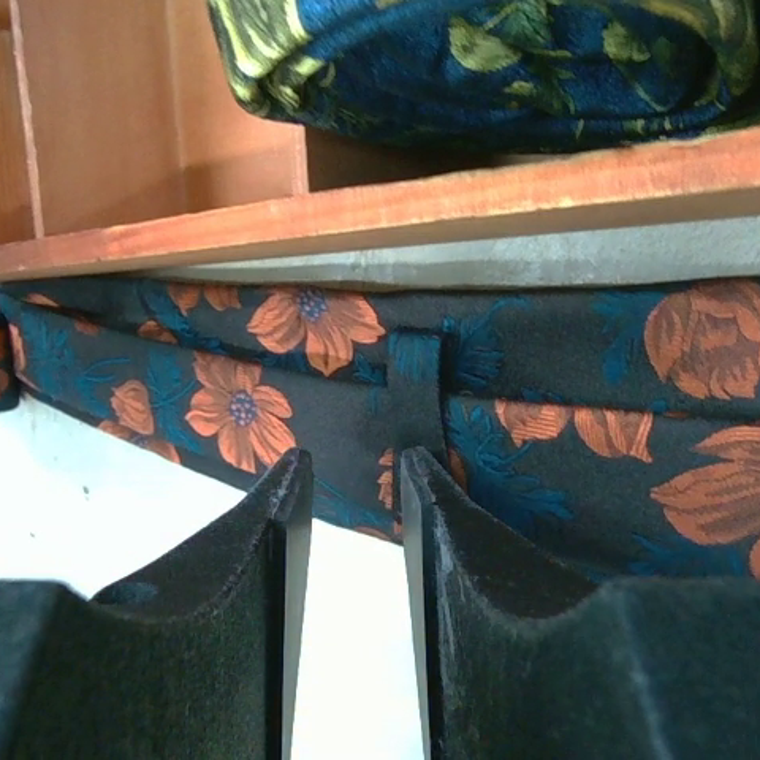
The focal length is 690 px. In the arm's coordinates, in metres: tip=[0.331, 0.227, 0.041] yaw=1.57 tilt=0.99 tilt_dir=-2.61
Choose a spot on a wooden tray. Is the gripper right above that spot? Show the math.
Wooden tray: pixel (76, 159)
Where the gripper would land: (377, 456)
Gap right in the image ≈ -0.073 m
Gap up in the image ≈ 0.071 m
Image right, in the arm's axes = (cos(yaw), sin(yaw)) = (cos(1.57), sin(1.57)) = (0.001, 1.000)
Image up, in the arm's axes = (-sin(yaw), cos(yaw)) = (-1.000, 0.001)
Move = gap right × image right + gap up × image up = -0.073 × (0.001, 1.000) + 0.071 × (-1.000, 0.001) = (-0.071, -0.073) m
New position = tip + move = (0.331, 0.227) + (-0.071, -0.073) = (0.260, 0.154) m
Length of the move = √((-0.071)² + (-0.073)²) = 0.102 m
Lined up (within 0.02 m)? 0.102 ≥ 0.02, so no
